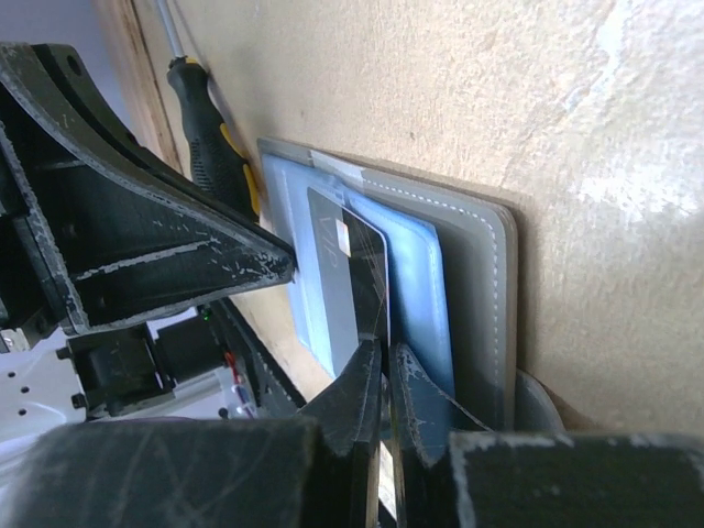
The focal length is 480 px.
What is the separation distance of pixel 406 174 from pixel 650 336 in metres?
0.072

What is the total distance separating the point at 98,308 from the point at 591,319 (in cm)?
17.7

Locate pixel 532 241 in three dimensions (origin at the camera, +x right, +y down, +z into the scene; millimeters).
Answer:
(37, -5, 95)

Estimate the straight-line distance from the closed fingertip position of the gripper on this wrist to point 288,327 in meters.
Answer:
0.170

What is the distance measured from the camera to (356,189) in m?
0.149

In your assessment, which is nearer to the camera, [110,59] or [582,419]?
[582,419]

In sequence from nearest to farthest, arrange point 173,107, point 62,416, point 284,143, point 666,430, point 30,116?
point 666,430
point 30,116
point 284,143
point 173,107
point 62,416

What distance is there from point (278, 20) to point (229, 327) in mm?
372

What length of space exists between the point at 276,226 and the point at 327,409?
0.150 m

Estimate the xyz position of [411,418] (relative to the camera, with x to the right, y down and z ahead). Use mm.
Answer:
(10, 27, 82)

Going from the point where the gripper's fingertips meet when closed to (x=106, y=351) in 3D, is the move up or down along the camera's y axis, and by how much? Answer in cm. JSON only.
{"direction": "down", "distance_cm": 5.4}

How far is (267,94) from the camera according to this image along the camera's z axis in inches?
7.87

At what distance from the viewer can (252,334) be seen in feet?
1.437

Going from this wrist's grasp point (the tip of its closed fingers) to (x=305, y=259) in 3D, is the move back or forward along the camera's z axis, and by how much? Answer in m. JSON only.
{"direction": "forward", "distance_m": 0.052}

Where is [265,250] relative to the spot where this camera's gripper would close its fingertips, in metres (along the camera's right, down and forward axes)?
(-0.046, -0.034, 0.052)

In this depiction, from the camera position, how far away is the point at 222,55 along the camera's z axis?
9.33 inches

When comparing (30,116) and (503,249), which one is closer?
(503,249)

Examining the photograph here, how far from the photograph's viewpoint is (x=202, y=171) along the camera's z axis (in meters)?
0.247

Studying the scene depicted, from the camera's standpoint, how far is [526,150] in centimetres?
8.8

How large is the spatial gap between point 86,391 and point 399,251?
16.52 inches

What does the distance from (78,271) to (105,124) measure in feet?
0.183

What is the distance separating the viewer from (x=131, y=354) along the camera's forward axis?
0.474m

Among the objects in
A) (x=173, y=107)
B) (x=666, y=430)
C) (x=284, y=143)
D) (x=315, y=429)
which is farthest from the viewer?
(x=173, y=107)

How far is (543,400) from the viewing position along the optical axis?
0.102m

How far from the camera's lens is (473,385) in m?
0.117

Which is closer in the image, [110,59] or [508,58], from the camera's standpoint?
[508,58]

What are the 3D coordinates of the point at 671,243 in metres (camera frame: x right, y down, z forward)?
(0.049, -0.003, 0.069)
